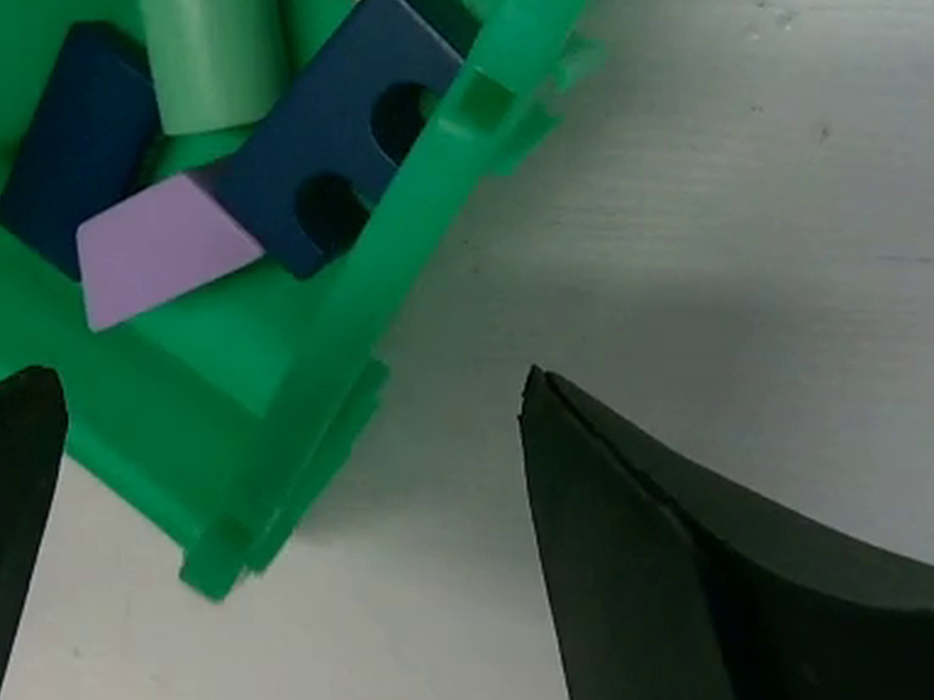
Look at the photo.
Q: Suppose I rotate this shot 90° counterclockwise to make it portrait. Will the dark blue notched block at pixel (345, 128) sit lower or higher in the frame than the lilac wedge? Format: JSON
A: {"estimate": "higher"}
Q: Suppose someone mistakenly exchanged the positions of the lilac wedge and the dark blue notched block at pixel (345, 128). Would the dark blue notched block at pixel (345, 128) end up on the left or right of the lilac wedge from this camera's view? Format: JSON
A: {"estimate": "left"}
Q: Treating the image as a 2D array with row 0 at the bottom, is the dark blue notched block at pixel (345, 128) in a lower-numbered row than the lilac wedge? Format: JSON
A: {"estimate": "no"}
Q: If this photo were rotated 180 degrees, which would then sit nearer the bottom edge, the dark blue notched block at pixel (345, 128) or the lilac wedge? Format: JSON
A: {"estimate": "the dark blue notched block"}
